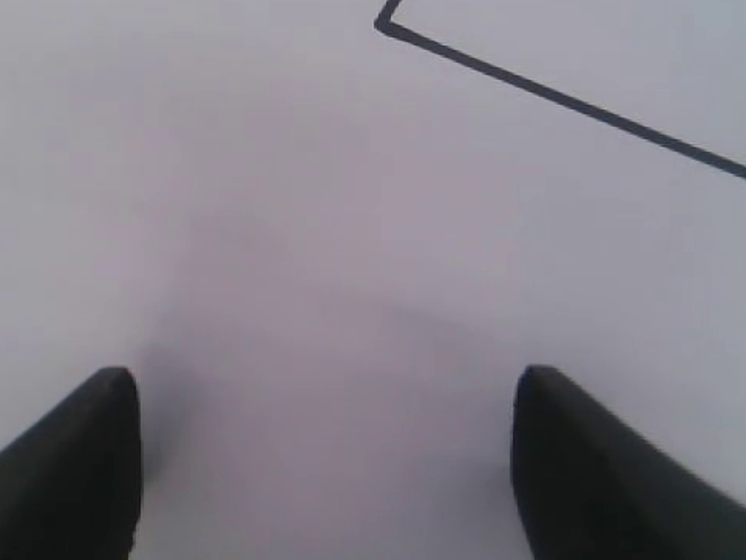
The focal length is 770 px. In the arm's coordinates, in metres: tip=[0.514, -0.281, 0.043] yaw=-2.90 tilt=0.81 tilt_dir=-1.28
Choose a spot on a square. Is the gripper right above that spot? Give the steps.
Square: at (637, 2)
Going straight down, the gripper lands at: (329, 436)
Offset right in the picture ~ 0.070 m
Offset up in the picture ~ 0.096 m
Picture right, in the arm's axes = (cos(yaw), sin(yaw)) = (cos(-2.90), sin(-2.90)) = (-0.971, -0.239)
Picture up, in the arm's axes = (-sin(yaw), cos(yaw)) = (0.239, -0.971)
Move = offset right * picture right + offset up * picture up = 0.070 * (-0.971, -0.239) + 0.096 * (0.239, -0.971) = (-0.045, -0.110) m
Goal = tip + move = (0.514, -0.281) + (-0.045, -0.110) = (0.469, -0.391) m
Length of the move = sqrt((-0.045)**2 + (-0.110)**2) = 0.119 m
Lined up (within 0.02 m)? 0.119 >= 0.02, so no
